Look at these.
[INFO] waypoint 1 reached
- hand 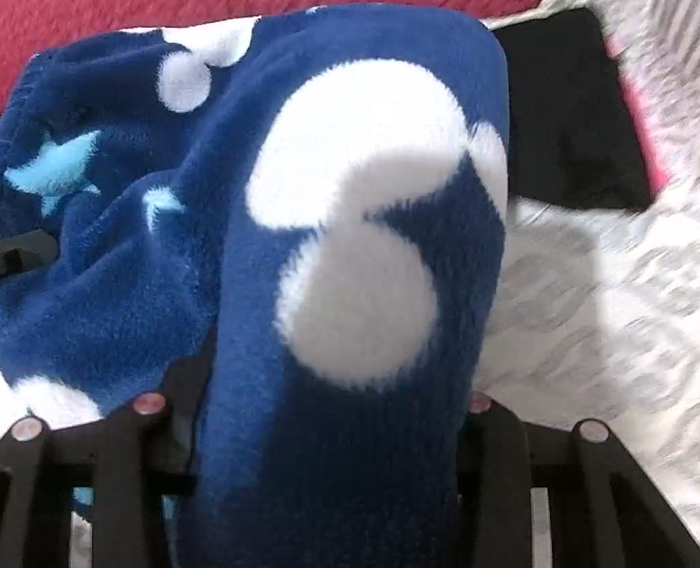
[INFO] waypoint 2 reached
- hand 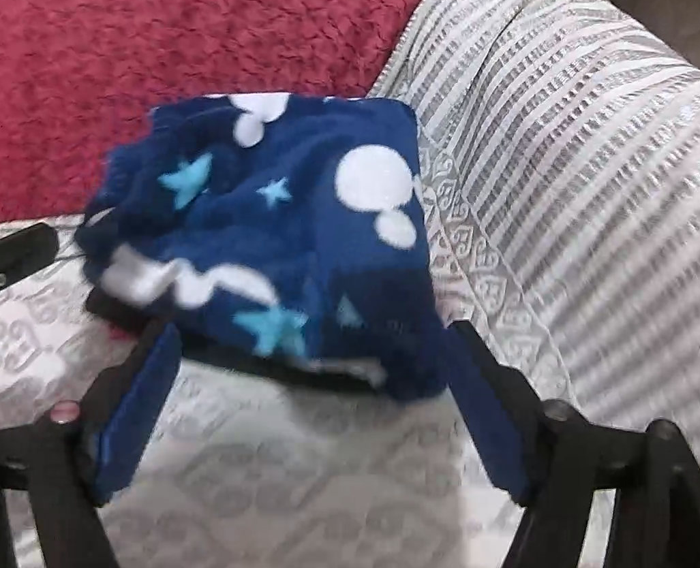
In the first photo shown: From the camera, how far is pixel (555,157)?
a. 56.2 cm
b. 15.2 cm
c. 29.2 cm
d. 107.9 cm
c
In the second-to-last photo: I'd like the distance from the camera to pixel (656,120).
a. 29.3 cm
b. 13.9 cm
a
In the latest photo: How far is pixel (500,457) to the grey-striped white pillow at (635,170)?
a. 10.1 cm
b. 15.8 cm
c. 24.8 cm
c
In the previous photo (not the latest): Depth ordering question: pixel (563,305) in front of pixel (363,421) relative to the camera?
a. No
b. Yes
a
